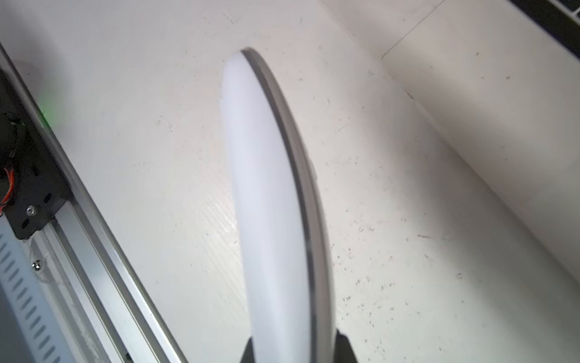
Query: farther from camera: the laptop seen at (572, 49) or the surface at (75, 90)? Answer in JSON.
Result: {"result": "surface at (75, 90)"}
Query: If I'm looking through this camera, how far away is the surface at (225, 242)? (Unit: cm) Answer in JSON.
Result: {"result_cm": 25.9}
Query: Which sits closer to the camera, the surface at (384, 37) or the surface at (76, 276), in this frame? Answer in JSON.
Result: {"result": "surface at (384, 37)"}
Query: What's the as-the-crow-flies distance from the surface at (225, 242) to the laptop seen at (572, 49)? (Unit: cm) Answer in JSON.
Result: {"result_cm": 28.5}
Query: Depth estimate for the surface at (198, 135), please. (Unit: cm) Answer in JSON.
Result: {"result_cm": 28.0}
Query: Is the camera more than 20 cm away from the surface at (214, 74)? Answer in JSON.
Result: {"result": true}
